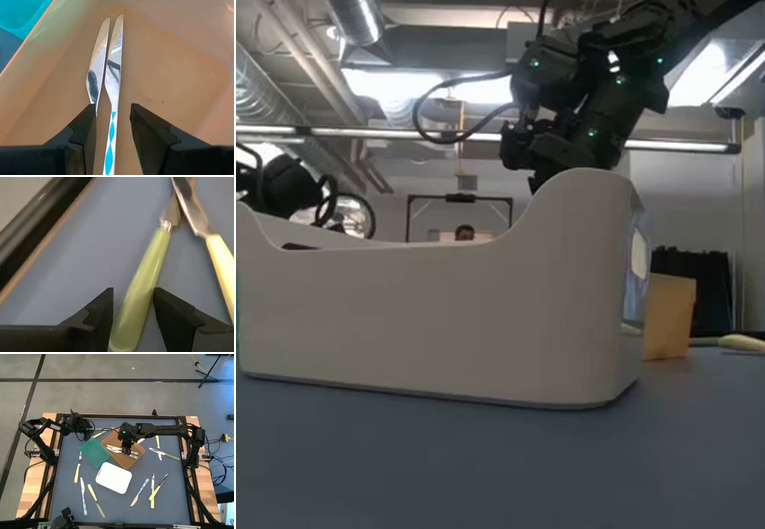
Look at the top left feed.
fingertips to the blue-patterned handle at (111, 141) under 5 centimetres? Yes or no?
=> No
